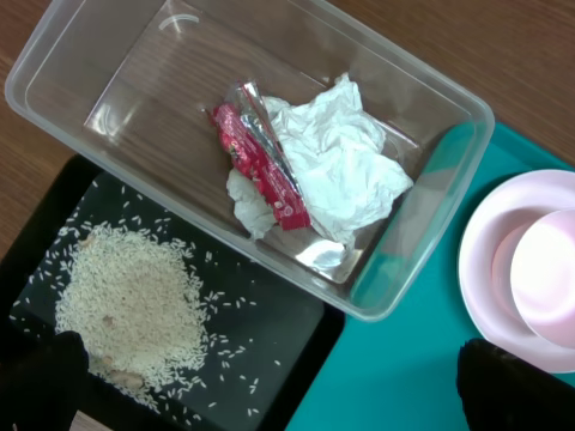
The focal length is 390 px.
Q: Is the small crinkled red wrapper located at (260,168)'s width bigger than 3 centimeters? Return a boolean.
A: True
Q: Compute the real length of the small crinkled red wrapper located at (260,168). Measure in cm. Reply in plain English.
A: I'd put the small crinkled red wrapper located at (260,168) at 11.9 centimeters.
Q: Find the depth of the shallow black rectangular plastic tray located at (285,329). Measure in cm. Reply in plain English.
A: I'd say 36.2 centimeters.
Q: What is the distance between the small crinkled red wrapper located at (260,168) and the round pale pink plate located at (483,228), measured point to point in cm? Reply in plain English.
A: My estimate is 22.0 centimeters.
